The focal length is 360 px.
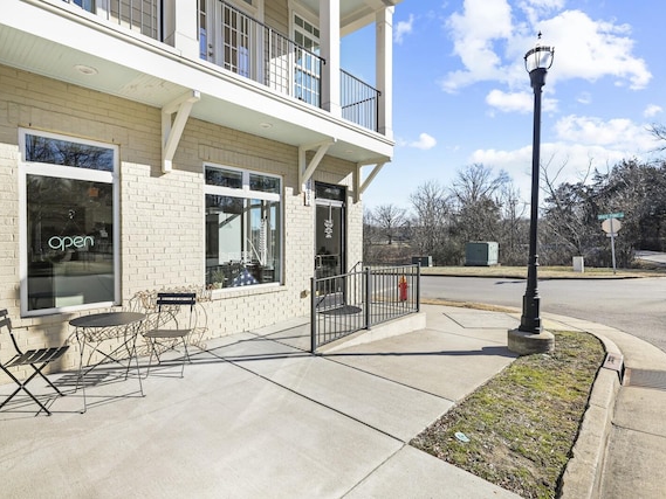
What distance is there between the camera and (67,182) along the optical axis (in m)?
4.49

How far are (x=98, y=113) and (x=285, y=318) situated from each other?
4.42 meters

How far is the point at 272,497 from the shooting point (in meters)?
2.27

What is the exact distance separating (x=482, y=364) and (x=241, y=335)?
3.68 m

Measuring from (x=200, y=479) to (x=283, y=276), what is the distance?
4.71m

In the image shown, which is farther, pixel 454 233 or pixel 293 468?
pixel 454 233

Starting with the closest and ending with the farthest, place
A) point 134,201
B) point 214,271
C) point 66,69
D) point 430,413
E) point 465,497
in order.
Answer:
point 465,497 → point 430,413 → point 66,69 → point 134,201 → point 214,271

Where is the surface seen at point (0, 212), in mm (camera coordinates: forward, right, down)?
(3917, -3589, -404)

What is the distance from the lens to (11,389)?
3.86m

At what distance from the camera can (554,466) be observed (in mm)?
2652

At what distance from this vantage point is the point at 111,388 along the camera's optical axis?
3.88 metres

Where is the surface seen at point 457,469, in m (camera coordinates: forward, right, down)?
(2.58, 0.88, 1.57)

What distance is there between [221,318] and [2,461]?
11.0 ft

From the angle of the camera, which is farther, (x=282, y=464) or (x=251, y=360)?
(x=251, y=360)

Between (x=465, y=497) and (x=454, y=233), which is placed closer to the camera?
(x=465, y=497)

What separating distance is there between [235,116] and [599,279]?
1642 cm

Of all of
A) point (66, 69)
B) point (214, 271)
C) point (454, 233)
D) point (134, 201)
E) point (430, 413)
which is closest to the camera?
point (430, 413)

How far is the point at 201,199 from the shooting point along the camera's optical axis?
5.68m

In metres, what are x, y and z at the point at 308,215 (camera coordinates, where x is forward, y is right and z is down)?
(7.48, -0.51, -0.70)

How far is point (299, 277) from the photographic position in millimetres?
7325

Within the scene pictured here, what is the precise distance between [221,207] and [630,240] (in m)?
27.6

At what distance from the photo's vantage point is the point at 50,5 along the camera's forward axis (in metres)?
3.41

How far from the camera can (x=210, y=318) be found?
5.74 meters
